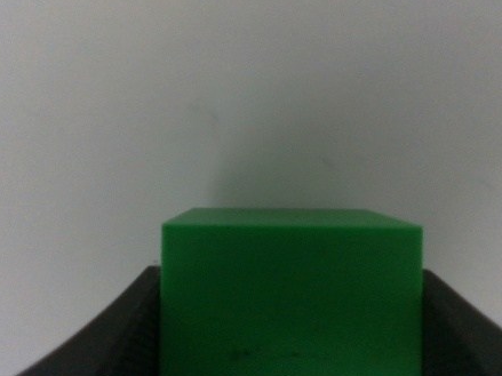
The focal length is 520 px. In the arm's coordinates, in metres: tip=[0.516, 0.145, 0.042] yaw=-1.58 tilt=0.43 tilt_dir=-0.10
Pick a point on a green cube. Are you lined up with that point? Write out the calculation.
Green cube: pixel (292, 282)
Where the gripper would land: (279, 318)
Gap right in the picture ~ 0.000 m
Gap up in the picture ~ 0.011 m
Picture right, in the arm's axes = (cos(yaw), sin(yaw)) = (cos(-1.58), sin(-1.58)) = (-0.009, -1.000)
Picture up, in the arm's axes = (-sin(yaw), cos(yaw)) = (1.000, -0.009)
Move = gap right * picture right + gap up * picture up = 0.000 * (-0.009, -1.000) + 0.011 * (1.000, -0.009) = (0.011, 0.000) m
Target = tip + move = (0.516, 0.145) + (0.011, 0.000) = (0.527, 0.145) m
Distance to move = sqrt(0.011**2 + 0.000**2) = 0.011 m
Lined up (within 0.02 m)? 0.011 < 0.02, so yes
